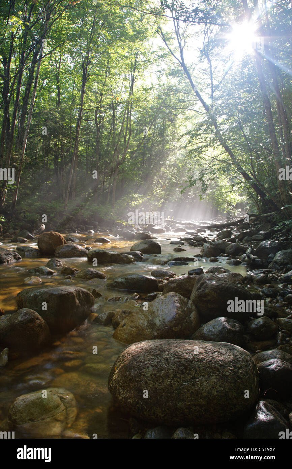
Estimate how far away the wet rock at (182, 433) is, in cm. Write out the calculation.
Edges: (171, 436), (193, 436)
True size ≈ 20.1 cm
Apparent size = 193 - 171 = 22 px
Focal length ≈ 250 px
Distance from the camera = focal length * true size / apparent size = 250 * 20.1 / 22 = 228.4 cm
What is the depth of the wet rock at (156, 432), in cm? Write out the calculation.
Edges: (145, 433), (172, 433)
True size ≈ 24.6 cm
Apparent size = 172 - 145 = 27 px
Distance from the camera = focal length * true size / apparent size = 250 * 24.6 / 27 = 227.8 cm
